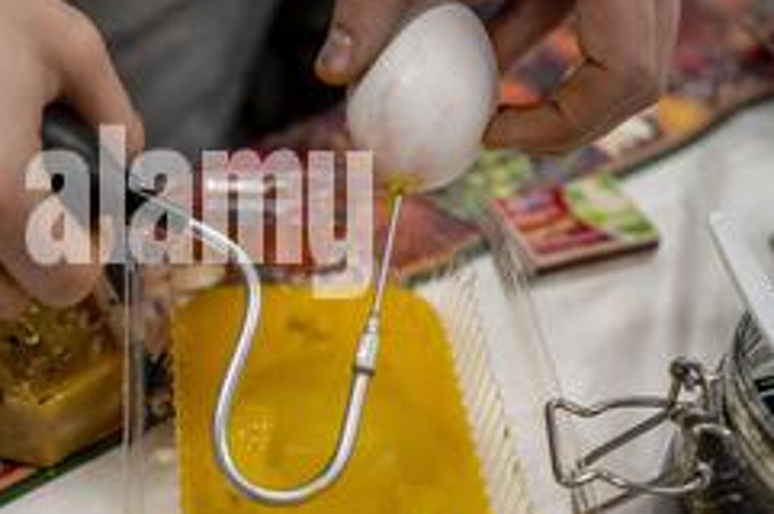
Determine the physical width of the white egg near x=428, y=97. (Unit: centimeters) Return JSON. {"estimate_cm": 3.8}
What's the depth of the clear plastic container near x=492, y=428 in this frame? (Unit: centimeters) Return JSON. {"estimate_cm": 60.2}
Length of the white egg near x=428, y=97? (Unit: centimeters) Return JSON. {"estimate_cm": 5.4}
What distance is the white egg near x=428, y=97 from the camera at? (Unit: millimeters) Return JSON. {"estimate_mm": 577}
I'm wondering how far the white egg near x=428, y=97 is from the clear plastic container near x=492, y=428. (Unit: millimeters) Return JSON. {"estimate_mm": 102}
